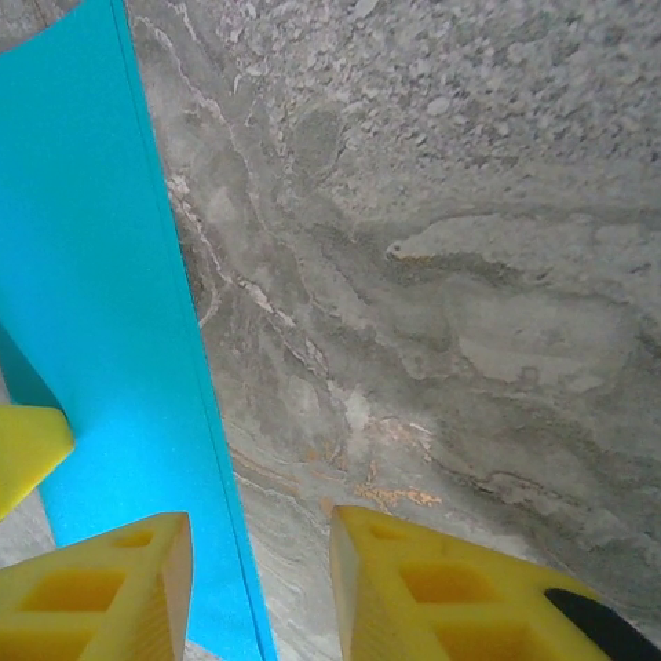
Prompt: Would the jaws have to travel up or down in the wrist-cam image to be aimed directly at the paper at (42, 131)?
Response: That's a move up.

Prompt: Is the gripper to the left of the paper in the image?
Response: No

